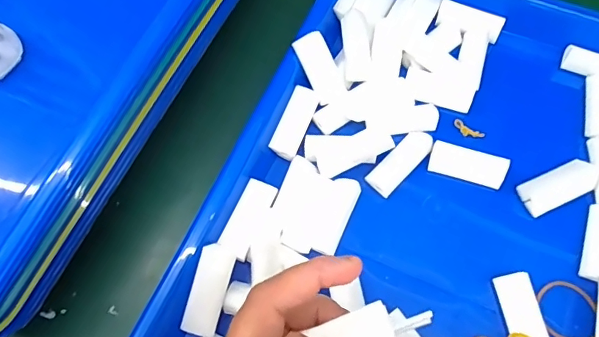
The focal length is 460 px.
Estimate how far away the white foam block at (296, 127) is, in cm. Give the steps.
Endpoints: (311, 89), (280, 156)
Physical size ≈ 4.8 cm
Size in pixels = √((311 − 280)² + (156 − 89)²) = 74 px
Depth = focal length × physical size ÷ size in pixels = 460 × 4.8 ÷ 74 = 29.8 cm
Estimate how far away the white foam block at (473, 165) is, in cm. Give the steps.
Endpoints: (430, 154), (506, 176)
Physical size ≈ 4.9 cm
Size in pixels = √((506 − 430)² + (176 − 154)²) = 79 px
Depth = focal length × physical size ÷ size in pixels = 460 × 4.9 ÷ 79 = 28.5 cm
